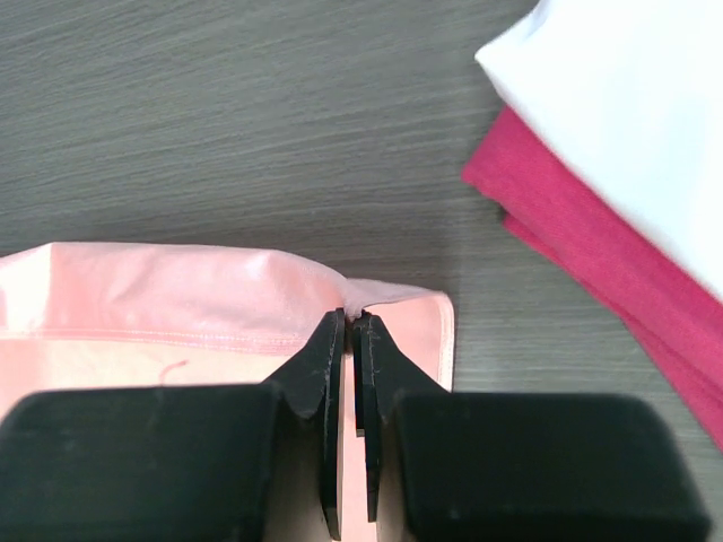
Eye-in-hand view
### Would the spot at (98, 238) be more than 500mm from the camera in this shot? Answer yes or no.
No.

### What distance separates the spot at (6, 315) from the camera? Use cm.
Roughly 29.5cm.

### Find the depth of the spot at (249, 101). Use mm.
283mm.

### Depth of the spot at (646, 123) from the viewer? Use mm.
169mm.

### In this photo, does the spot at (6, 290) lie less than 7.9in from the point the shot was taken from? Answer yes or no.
No.

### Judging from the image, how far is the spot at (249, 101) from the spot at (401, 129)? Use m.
Estimated: 0.104m.

